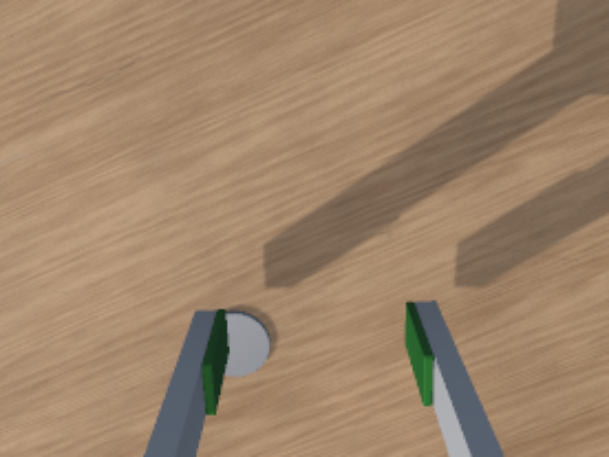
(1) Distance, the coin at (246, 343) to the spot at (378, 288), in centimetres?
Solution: 4.4 centimetres.
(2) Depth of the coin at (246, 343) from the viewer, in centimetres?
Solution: 17.7 centimetres.
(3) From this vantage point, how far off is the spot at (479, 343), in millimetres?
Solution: 177 millimetres.
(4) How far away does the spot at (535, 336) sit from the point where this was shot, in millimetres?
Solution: 176 millimetres.
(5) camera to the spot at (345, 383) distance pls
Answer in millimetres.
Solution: 184 millimetres.
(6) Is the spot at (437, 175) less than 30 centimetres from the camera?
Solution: Yes.
